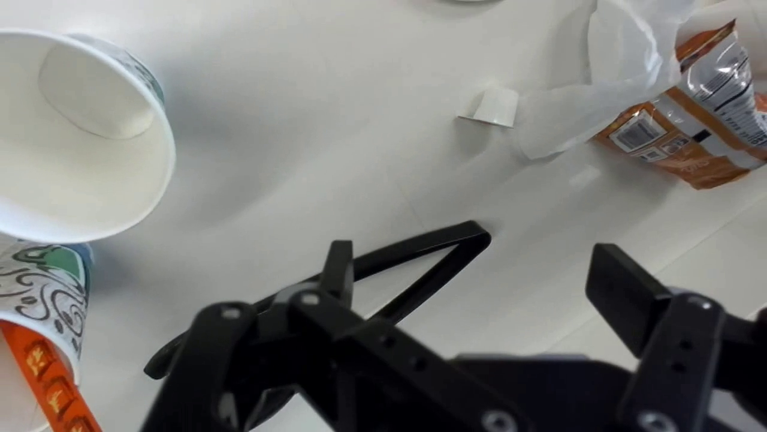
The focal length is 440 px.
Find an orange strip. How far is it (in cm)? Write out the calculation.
Position in the image: (41, 377)
Endpoints: (30, 387), (66, 368)
Apparent size = √((66 - 30)² + (387 - 368)²) = 41 px
Real size ≈ 2.2 cm
Depth = focal length × real size / apparent size = 440 × 2.2 / 41 = 23.6 cm
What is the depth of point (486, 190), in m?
0.40
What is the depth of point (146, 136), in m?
0.28
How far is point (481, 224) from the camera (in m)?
0.42
